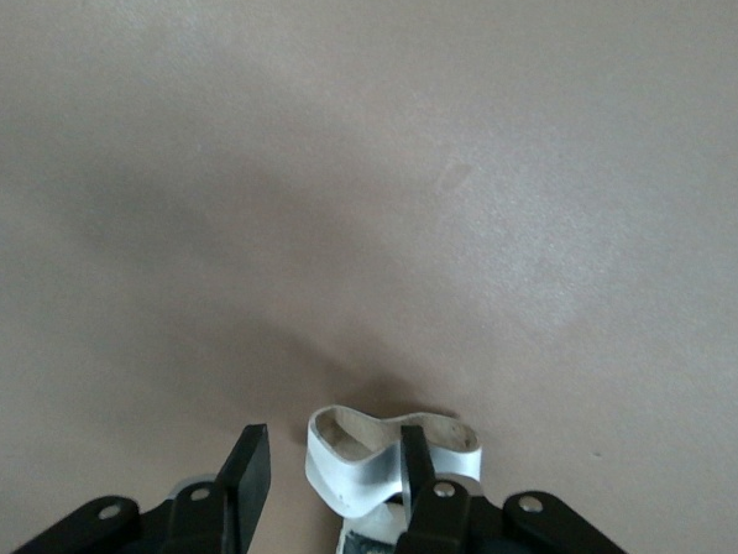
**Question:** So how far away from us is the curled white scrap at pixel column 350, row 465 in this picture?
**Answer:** I'd say 14.3 centimeters.

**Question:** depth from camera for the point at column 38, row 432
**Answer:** 18.1 centimeters.

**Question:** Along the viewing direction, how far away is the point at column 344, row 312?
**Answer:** That's 17.1 centimeters.

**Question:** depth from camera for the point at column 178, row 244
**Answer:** Roughly 16.9 centimeters.

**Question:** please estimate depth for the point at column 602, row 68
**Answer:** 15.6 centimeters or so.

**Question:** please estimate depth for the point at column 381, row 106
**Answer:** Somewhere near 16.0 centimeters.

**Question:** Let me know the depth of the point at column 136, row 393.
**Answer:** It's about 17.7 centimeters away.

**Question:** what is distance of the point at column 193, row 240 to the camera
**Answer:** 16.8 centimeters or so.

